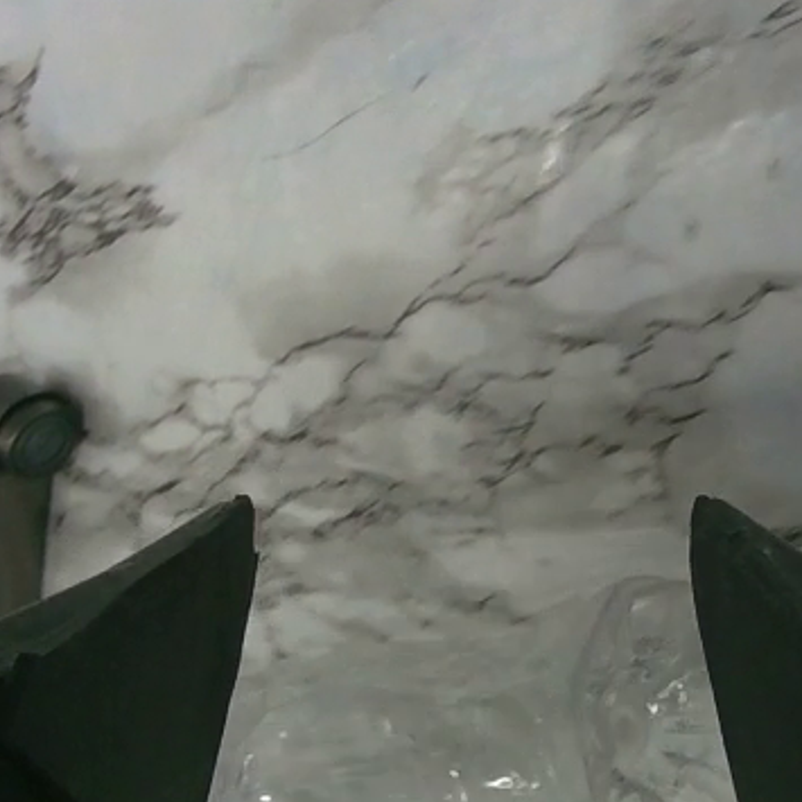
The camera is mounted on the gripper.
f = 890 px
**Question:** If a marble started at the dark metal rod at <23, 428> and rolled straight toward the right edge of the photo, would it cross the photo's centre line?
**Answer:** yes

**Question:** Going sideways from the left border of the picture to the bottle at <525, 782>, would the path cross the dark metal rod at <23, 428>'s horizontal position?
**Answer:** yes

